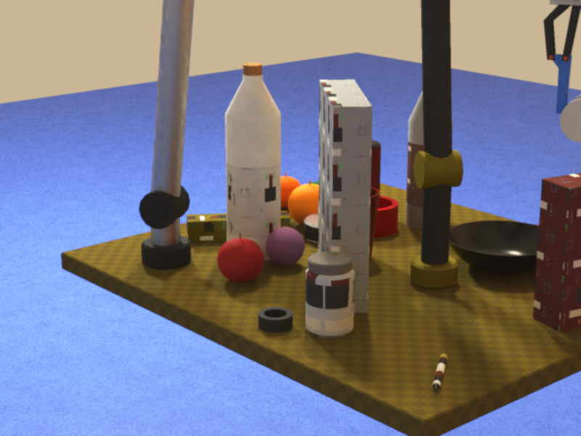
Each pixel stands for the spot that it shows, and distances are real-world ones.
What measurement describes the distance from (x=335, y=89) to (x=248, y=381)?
1.43 m

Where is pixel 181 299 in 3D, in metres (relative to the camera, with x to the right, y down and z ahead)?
(-0.160, 0.120, 1.718)

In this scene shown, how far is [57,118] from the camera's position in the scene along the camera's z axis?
19.807 feet

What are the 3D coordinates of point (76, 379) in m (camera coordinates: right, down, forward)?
(-0.547, 0.413, 2.997)

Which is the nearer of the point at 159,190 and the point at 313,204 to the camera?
the point at 159,190

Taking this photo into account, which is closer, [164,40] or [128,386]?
[164,40]

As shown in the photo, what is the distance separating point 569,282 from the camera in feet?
5.20

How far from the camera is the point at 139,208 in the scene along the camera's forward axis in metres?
1.83

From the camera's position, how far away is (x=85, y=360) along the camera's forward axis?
311.5cm

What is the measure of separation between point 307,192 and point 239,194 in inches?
8.27

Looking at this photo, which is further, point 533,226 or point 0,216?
point 0,216

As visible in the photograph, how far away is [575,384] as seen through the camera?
297.5cm

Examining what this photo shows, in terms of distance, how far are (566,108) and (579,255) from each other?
0.45 metres

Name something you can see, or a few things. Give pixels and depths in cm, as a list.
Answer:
- ball [285,246]: 182.6 cm

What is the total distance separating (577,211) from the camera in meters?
1.56

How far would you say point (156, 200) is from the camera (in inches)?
71.50

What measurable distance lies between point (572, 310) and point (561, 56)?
0.49 metres

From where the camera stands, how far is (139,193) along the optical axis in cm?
467.0
